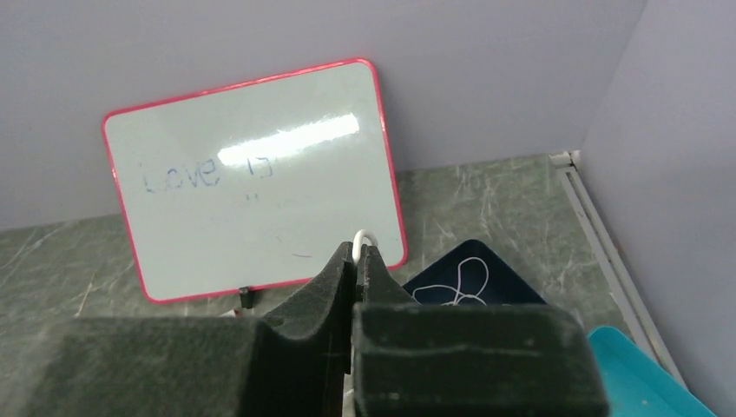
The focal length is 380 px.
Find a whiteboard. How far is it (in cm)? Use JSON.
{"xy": [252, 164], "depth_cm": 54.3}
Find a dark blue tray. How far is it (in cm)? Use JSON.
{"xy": [499, 287], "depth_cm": 52.3}
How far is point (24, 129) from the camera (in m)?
0.560
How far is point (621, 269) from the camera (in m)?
0.550
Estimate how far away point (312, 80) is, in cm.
51.8
